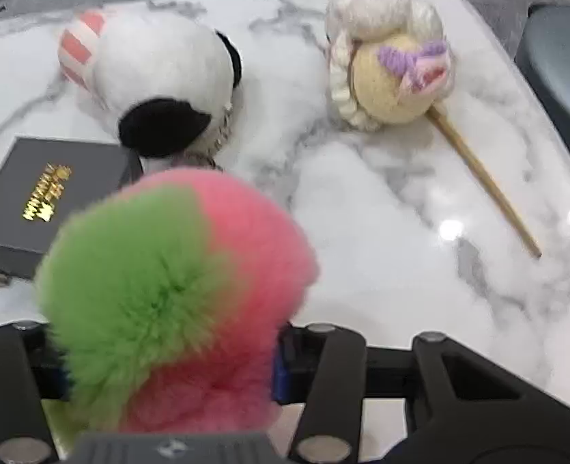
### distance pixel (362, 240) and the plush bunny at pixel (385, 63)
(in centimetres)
about 9.4 cm

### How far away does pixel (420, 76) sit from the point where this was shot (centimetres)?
about 25.2 cm

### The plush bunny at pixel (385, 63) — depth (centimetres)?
about 26.1 cm

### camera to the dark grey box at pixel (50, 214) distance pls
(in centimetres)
about 22.7 cm

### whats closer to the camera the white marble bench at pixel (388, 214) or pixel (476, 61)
the white marble bench at pixel (388, 214)

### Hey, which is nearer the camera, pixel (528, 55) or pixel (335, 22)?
pixel (335, 22)

